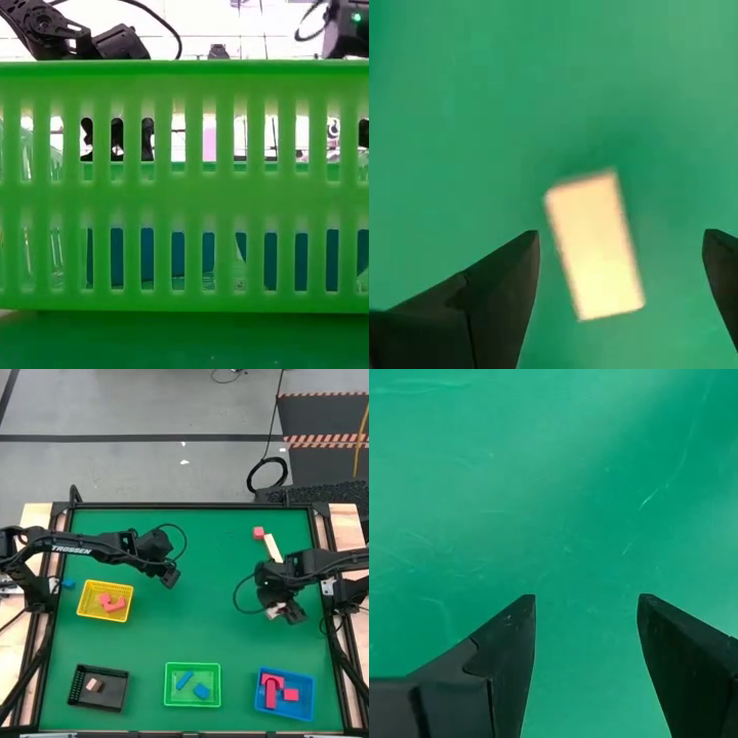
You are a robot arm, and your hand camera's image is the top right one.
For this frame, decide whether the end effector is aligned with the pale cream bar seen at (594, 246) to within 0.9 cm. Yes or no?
no
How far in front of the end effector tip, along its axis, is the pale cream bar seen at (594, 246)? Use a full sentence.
Moving straight along its axis, the tool tip reaches the level of the pale cream bar seen at (594, 246) after 3.0 cm.
